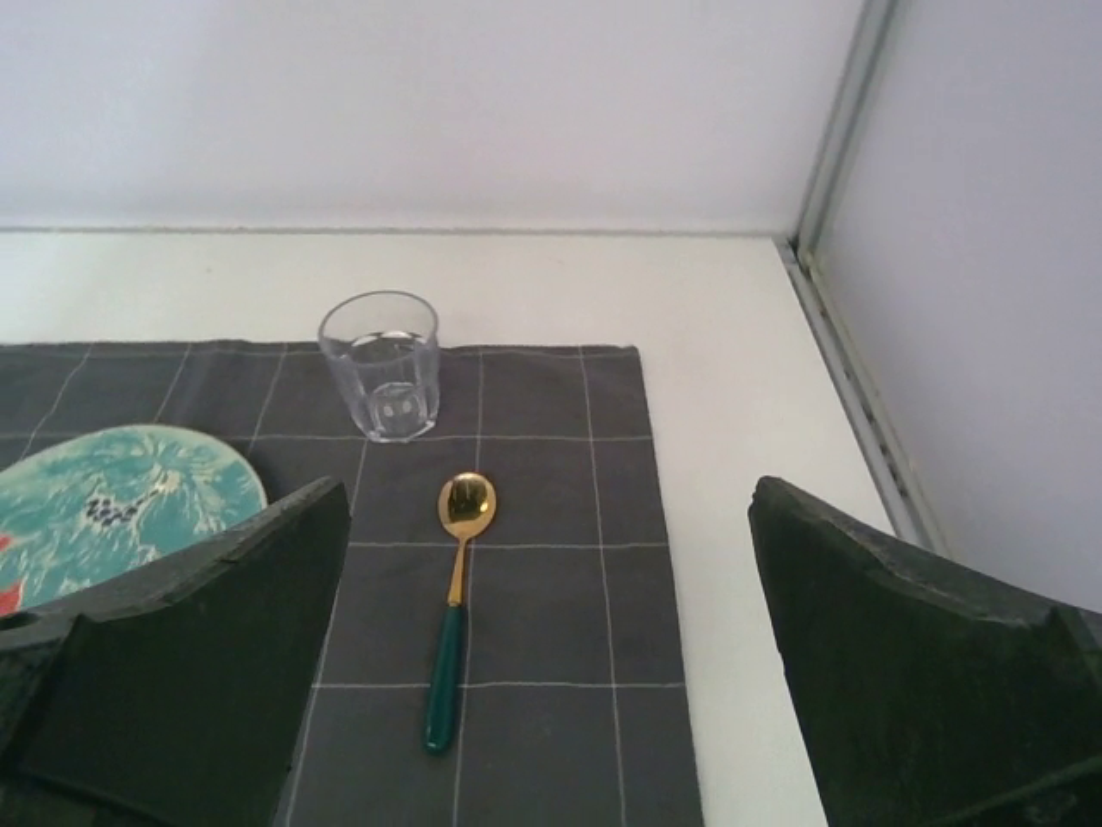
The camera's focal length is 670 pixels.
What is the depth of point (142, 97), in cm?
65.5
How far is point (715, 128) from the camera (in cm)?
68.4
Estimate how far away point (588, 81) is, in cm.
65.0
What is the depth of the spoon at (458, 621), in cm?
43.5
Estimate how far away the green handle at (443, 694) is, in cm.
38.0
